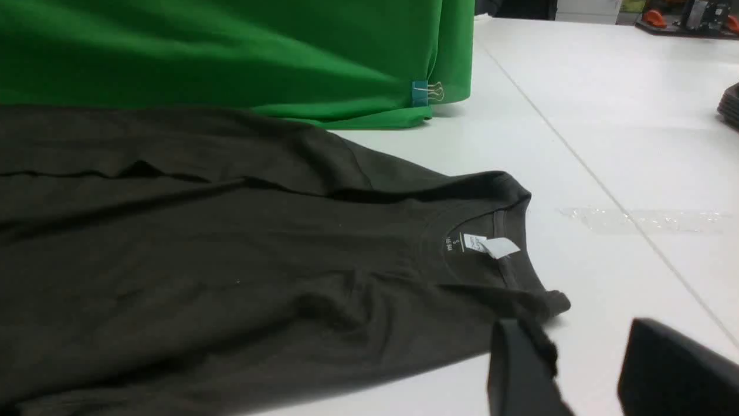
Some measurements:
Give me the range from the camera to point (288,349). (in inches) 13.5 inches, roughly.
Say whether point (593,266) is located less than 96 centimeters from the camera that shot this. yes
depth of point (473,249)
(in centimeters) 43.4 centimeters or so.
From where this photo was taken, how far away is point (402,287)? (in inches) Roughly 15.2 inches.
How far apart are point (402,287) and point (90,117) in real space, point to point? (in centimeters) Roughly 46.3 centimeters.
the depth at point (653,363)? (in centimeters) Around 9.5 centimeters.
